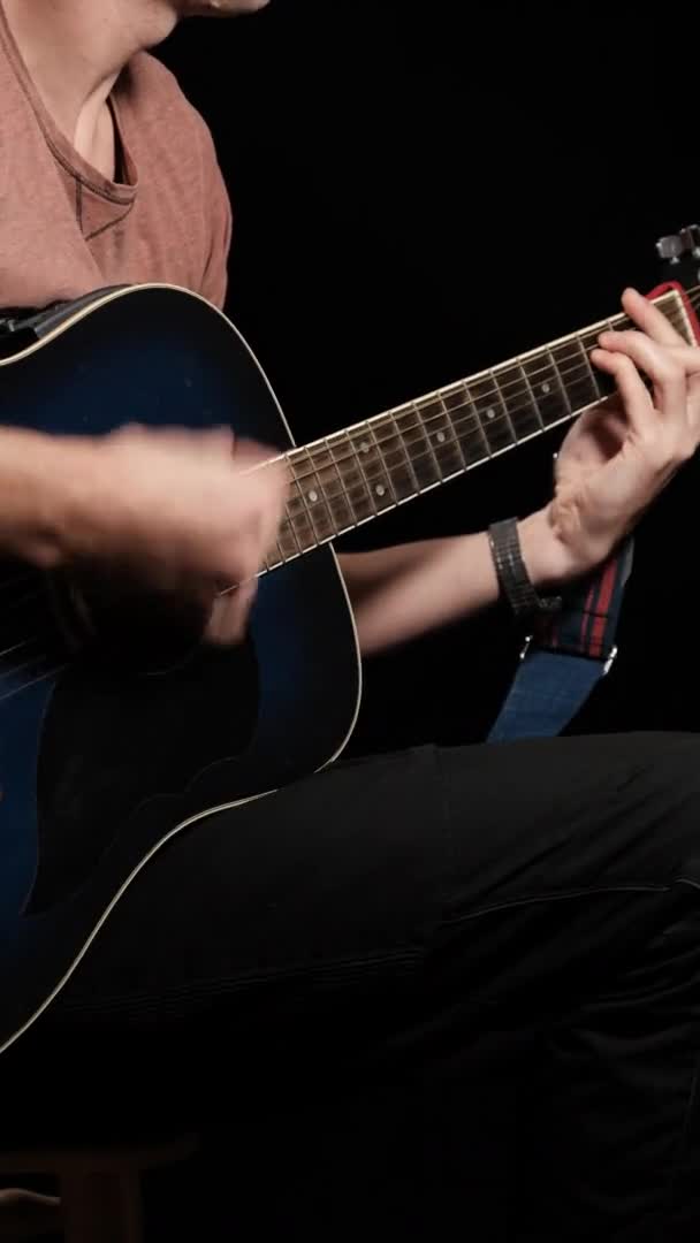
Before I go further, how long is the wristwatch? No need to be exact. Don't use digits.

Six centimetres.

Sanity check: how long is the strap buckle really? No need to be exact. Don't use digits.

Six centimetres.

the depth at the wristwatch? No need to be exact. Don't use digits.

One hundred forty-four centimetres.

